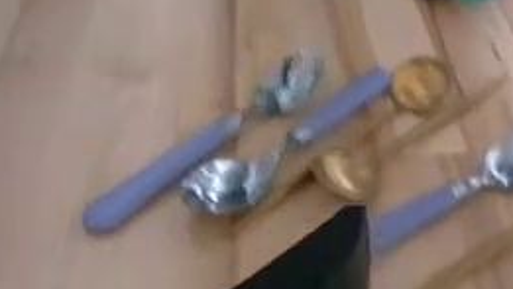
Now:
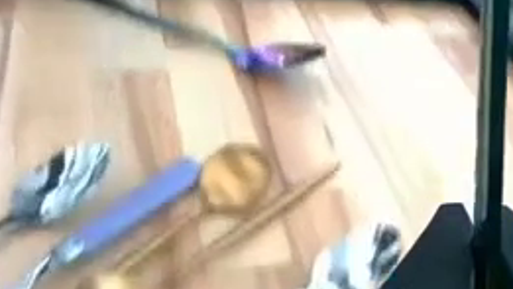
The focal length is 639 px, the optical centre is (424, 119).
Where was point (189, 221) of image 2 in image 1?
[385, 117]
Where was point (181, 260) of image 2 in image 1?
[382, 146]
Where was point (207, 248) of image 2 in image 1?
[400, 139]
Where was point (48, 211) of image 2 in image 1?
[283, 103]
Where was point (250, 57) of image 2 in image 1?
out of view
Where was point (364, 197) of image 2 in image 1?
out of view
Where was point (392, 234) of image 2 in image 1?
out of view
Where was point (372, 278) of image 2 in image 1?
out of view
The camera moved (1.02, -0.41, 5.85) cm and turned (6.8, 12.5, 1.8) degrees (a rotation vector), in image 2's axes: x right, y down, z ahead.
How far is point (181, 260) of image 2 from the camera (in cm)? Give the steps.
In image 1: (382, 146)
Lens distortion: small
With the camera's turn undone = (382, 146) rotated by (-6.8, -12.5, -1.8) degrees = (238, 229)
Shift in x = 238 - 181 = 57 px
Pixels from centre = 238 - 424 = -186 px
Depth = (focal length × move right - pixels from centre × move ahead) / shift = (639 × 1.02 - (-186) × 5.85) / 57 = (651.78 - (-1088.1)) / 57 = 1739.88 / 57 = 30.5 cm
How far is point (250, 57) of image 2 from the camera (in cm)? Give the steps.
In image 1: out of view, so can't triangulate
Depth ≈ 44.8 cm
